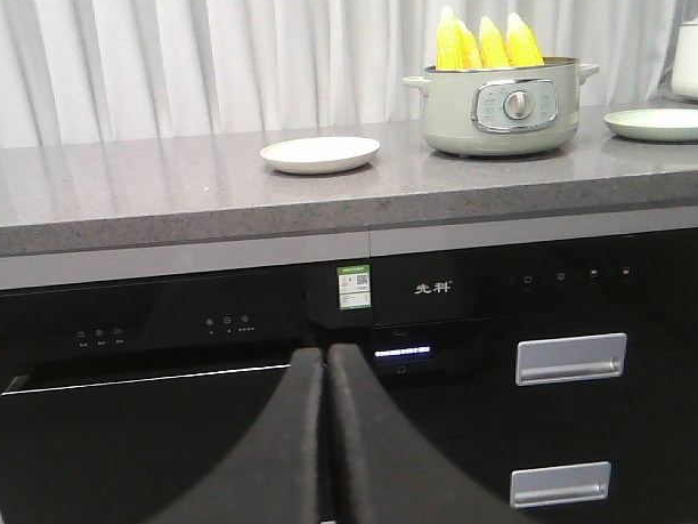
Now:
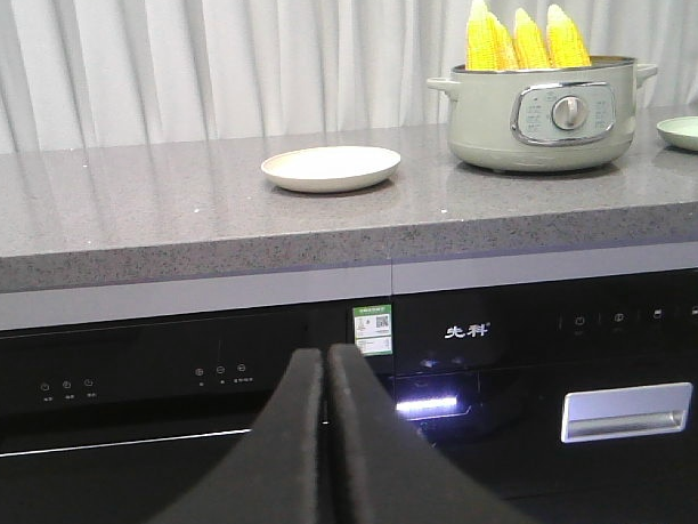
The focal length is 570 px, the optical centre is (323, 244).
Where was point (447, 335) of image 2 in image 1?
[417, 291]
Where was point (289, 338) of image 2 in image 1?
[285, 293]
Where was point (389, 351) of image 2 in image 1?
[368, 304]
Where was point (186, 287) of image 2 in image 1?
[199, 249]
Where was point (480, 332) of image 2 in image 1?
[444, 289]
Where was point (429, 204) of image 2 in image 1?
[401, 182]
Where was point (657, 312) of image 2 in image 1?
[593, 272]
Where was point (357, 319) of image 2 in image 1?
[341, 277]
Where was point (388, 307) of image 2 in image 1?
[367, 267]
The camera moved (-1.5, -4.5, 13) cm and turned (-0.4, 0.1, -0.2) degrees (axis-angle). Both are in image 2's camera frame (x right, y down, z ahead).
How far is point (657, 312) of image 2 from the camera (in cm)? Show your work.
Same point in image 1: (593, 272)
Lens distortion: small
Corrected for the turn = (593, 272) rotated by (0.4, -0.1, 0.2) degrees = (592, 269)
Disparity in x = 592 − 657 = -65 px
Pixels from centre = 592 − 323 = 269 px
Depth = (focal length × move right − pixels from centre × move ahead) ÷ disparity = (570 × (-1.5) − 269 × 13) ÷ (-65) = (-855 − 3497) ÷ (-65) = -4352 ÷ (-65) = 67.0 cm
